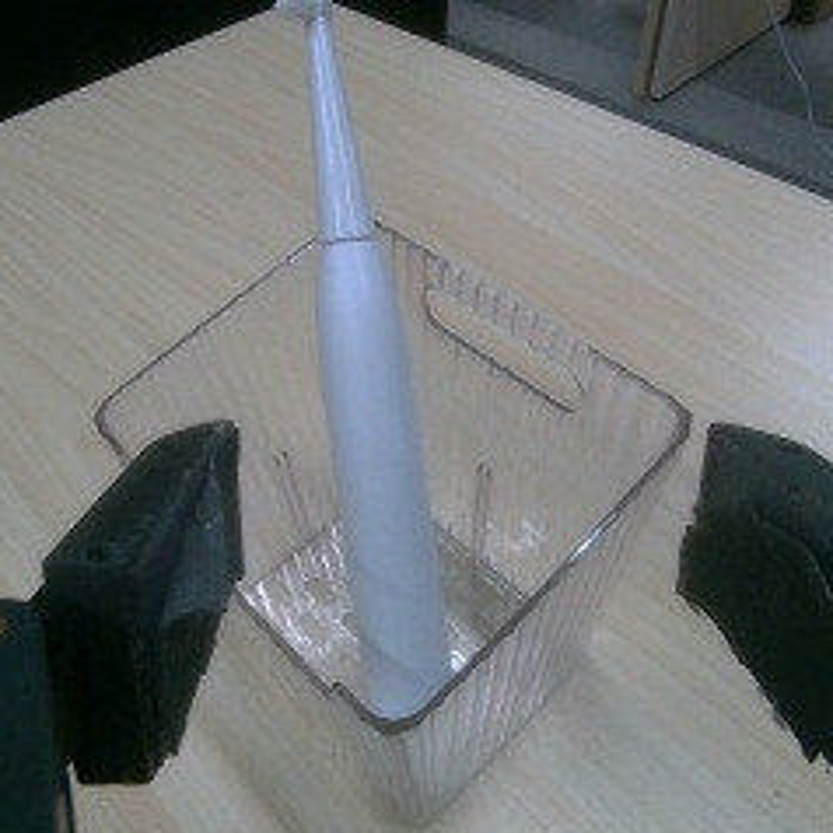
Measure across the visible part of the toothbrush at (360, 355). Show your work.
Physical span ≈ 2.1 cm
Edge pixels: (325, 361), (404, 349)
Span in the image = sqrt((404 - 325)^2 + (361 - 349)^2) = 80 px
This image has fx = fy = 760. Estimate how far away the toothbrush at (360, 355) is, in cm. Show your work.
Depth = focal length * physical span / span in the image = 760 * 2.1 / 80 = 19.9 cm
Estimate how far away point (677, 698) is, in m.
0.237
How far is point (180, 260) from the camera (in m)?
0.391
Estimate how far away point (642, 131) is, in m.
0.446
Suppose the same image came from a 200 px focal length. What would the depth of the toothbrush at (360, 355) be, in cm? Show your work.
Depth = focal length * physical span / span in the image = 200 * 2.1 / 80 = 5.2 cm
